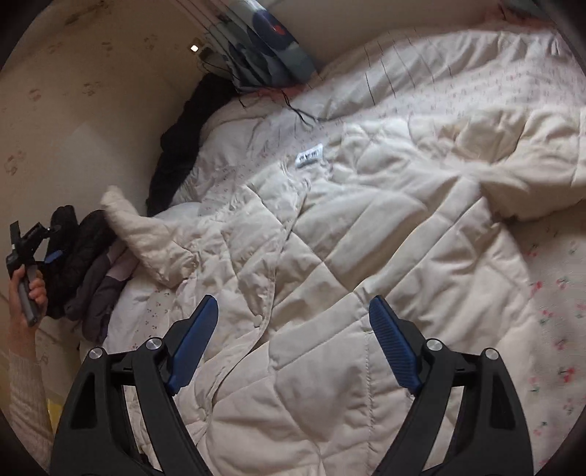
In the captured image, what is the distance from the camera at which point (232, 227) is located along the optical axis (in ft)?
1.199

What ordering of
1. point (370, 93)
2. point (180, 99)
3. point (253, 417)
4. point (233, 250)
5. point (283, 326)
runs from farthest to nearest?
point (180, 99) → point (370, 93) → point (233, 250) → point (283, 326) → point (253, 417)

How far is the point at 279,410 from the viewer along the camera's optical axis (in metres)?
0.150

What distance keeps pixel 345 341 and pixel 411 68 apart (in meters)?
0.558

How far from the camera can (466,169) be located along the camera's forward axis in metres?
0.172

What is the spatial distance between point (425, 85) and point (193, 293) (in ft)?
1.949

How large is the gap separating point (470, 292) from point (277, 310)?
0.591ft

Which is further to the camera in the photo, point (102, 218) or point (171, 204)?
point (171, 204)

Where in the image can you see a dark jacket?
(79,253)

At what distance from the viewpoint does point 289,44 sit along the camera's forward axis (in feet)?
2.077

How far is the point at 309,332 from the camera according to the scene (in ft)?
0.612

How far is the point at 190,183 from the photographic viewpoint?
769 millimetres

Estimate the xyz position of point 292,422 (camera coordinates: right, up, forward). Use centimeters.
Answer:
(0.1, -15.1, 13.8)

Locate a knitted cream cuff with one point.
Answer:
[26, 395]

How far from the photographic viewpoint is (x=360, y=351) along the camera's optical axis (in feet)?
0.493

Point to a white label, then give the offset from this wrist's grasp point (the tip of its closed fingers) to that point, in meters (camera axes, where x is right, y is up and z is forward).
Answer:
[310,156], offset (0.035, 0.200, 0.301)

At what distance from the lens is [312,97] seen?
1.895 ft

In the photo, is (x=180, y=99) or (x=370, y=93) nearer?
(x=370, y=93)

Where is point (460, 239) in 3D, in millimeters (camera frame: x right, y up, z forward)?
(138, -1, 146)

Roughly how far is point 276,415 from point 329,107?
60.3 cm
